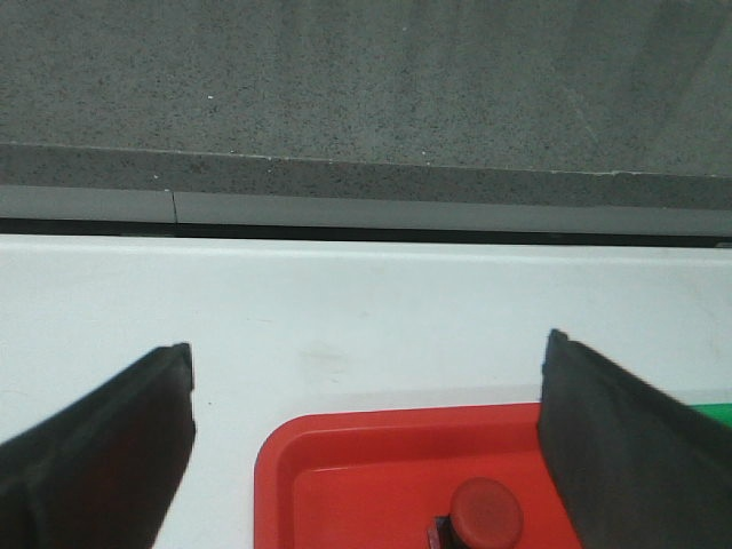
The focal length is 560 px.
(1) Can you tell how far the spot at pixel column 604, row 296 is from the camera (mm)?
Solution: 516
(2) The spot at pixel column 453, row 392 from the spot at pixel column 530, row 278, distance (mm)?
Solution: 151
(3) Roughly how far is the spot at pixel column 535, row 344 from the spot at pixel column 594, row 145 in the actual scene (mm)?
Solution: 190
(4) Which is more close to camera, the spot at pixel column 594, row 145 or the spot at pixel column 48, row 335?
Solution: spot at pixel column 48, row 335
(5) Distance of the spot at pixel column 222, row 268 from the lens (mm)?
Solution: 485
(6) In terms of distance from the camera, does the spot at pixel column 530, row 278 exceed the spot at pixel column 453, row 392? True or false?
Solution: True.
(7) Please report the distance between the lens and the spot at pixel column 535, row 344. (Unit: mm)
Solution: 469
